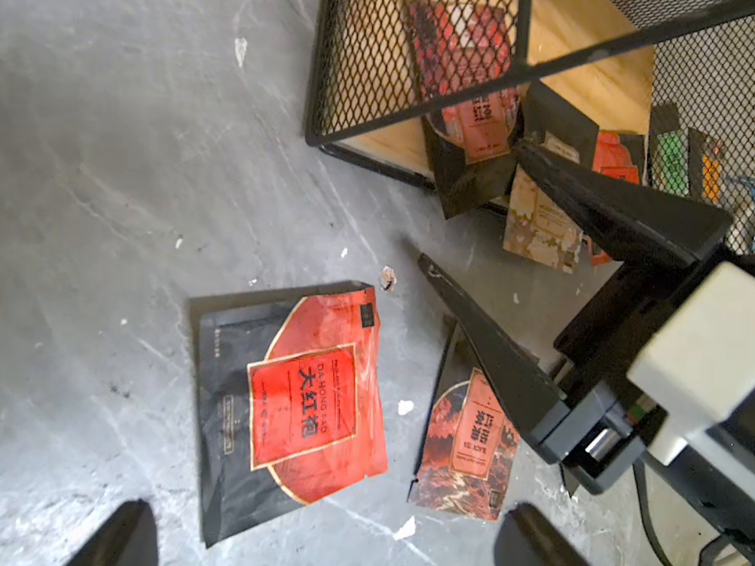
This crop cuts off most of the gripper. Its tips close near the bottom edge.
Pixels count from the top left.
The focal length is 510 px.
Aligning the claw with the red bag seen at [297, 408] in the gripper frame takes 0.8 cm to the left and 5.6 cm down.
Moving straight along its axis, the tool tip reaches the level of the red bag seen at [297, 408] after 8.9 cm.
